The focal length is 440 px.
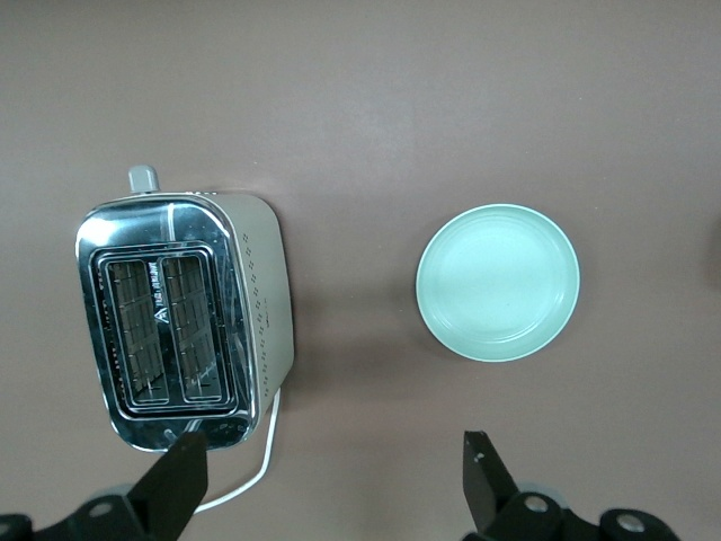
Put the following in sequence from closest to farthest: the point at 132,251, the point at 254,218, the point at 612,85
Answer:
the point at 132,251 → the point at 254,218 → the point at 612,85

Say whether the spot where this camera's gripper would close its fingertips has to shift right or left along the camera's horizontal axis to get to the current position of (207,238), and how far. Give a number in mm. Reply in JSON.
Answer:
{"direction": "left", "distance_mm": 126}

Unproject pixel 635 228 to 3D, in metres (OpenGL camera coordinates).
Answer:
(0.337, 0.059, -0.537)

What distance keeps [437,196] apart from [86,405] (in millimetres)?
573

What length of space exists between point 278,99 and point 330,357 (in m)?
0.336

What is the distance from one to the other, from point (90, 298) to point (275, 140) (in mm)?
275

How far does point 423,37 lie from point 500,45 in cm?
9.1

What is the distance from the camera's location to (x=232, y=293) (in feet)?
1.292

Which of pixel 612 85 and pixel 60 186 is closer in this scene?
pixel 612 85

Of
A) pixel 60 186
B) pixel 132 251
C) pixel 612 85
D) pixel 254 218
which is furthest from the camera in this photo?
pixel 60 186

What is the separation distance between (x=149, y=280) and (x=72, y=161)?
292 millimetres

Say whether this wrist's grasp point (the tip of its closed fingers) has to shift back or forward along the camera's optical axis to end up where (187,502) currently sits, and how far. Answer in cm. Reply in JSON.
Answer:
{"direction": "back", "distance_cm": 2.9}

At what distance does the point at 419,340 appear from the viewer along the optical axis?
1.897 feet

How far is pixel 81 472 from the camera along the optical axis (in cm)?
64.3

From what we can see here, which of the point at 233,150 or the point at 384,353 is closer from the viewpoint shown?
the point at 233,150

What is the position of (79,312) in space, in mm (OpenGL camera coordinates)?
(-392, -51, -596)

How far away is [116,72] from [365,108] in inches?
12.27

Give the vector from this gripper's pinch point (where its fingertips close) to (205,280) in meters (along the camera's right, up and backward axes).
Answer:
(-0.131, 0.058, -0.225)

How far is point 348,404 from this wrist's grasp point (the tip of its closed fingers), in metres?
0.451

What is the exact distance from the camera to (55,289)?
592 millimetres

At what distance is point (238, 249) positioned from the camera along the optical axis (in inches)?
15.43

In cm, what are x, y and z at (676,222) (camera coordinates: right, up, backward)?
(38.5, 6.5, -53.3)

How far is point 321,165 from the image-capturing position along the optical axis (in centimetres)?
54.3

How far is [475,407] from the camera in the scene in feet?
1.943

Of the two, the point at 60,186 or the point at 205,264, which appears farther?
the point at 60,186

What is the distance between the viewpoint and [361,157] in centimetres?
53.8

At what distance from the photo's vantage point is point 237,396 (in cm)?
41.4
